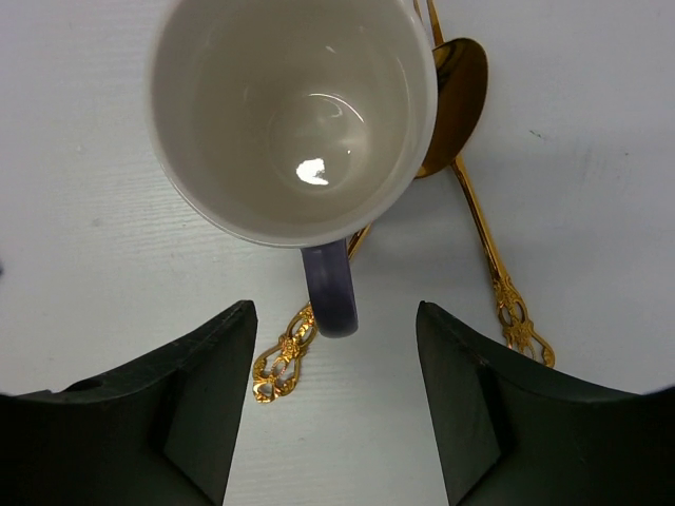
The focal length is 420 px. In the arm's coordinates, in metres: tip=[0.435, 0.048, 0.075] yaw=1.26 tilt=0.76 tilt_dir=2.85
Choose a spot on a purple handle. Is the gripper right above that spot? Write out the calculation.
Purple handle: at (329, 290)
Spot straight below the gripper: (334, 309)
Offset right in the picture ≈ -0.001 m
Offset up in the picture ≈ 0.010 m
Picture right, in the arm's axes = (cos(yaw), sin(yaw)) = (cos(1.26), sin(1.26)) = (0.306, 0.952)
Picture up, in the arm's axes = (-sin(yaw), cos(yaw)) = (-0.952, 0.306)
Move = offset right * picture right + offset up * picture up = -0.001 * (0.306, 0.952) + 0.010 * (-0.952, 0.306) = (-0.010, 0.002) m
Goal = tip + move = (0.435, 0.048) + (-0.010, 0.002) = (0.425, 0.050) m
Length of the move = sqrt((-0.010)^2 + 0.002^2) = 0.010 m
Lined up (within 0.02 m)? 0.010 < 0.02, so yes
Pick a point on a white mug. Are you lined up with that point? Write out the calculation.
White mug: at (290, 116)
Spot straight below the gripper: (334, 309)
Offset right in the picture ≈ -0.023 m
Offset up in the picture ≈ 0.083 m
Picture right, in the arm's axes = (cos(yaw), sin(yaw)) = (cos(1.26), sin(1.26)) = (0.306, 0.952)
Picture up, in the arm's axes = (-sin(yaw), cos(yaw)) = (-0.952, 0.306)
Move = offset right * picture right + offset up * picture up = -0.023 * (0.306, 0.952) + 0.083 * (-0.952, 0.306) = (-0.086, 0.004) m
Goal = tip + move = (0.435, 0.048) + (-0.086, 0.004) = (0.349, 0.052) m
Length of the move = sqrt((-0.086)^2 + 0.004^2) = 0.086 m
Lined up (within 0.02 m)? 0.086 >= 0.02, so no
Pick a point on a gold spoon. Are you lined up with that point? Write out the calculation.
Gold spoon: at (459, 105)
Spot straight below the gripper: (334, 309)
Offset right in the picture ≈ 0.055 m
Offset up in the picture ≈ 0.082 m
Picture right, in the arm's axes = (cos(yaw), sin(yaw)) = (cos(1.26), sin(1.26)) = (0.306, 0.952)
Picture up, in the arm's axes = (-sin(yaw), cos(yaw)) = (-0.952, 0.306)
Move = offset right * picture right + offset up * picture up = 0.055 * (0.306, 0.952) + 0.082 * (-0.952, 0.306) = (-0.061, 0.077) m
Goal = tip + move = (0.435, 0.048) + (-0.061, 0.077) = (0.374, 0.125) m
Length of the move = sqrt((-0.061)^2 + 0.077^2) = 0.098 m
Lined up (within 0.02 m)? 0.098 >= 0.02, so no
